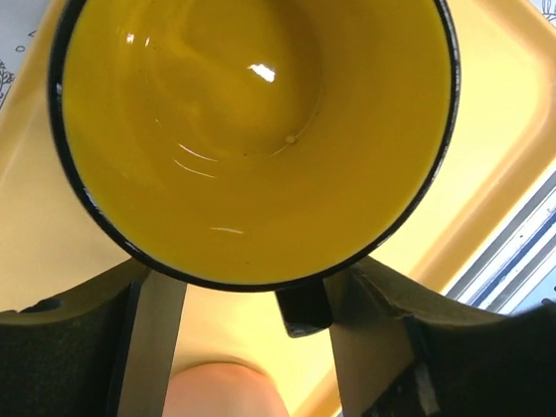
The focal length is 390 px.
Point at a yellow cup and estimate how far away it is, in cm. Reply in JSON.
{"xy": [253, 93], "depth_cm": 15.1}
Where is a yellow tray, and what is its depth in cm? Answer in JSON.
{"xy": [20, 243], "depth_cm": 17.1}
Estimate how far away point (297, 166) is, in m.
0.14
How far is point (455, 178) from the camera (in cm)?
19.4
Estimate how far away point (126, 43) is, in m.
0.11
